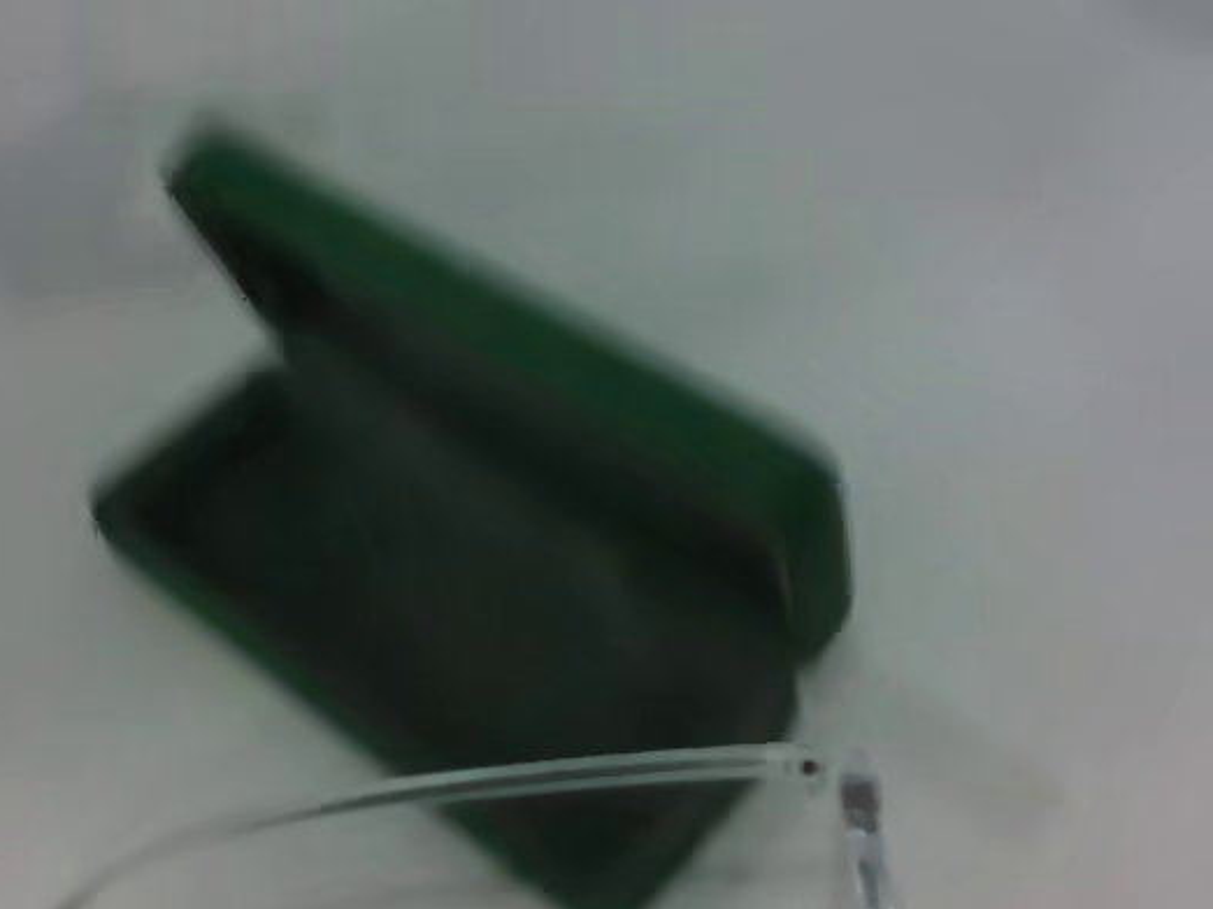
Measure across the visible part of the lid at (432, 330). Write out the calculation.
Real span ≈ 16.2 cm
Endpoints: (171, 174), (850, 579)
Apparent span = sqrt((850 - 171)^2 + (579 - 174)^2) = 791 px
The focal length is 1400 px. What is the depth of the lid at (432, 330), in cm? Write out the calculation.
Depth = focal length * real span / apparent span = 1400 * 16.2 / 791 = 28.7 cm
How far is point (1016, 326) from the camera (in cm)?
36.4
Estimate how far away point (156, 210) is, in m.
0.41
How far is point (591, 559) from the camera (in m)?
0.32
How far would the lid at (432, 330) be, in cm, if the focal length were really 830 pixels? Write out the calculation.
Depth = focal length * real span / apparent span = 830 * 16.2 / 791 = 17.0 cm
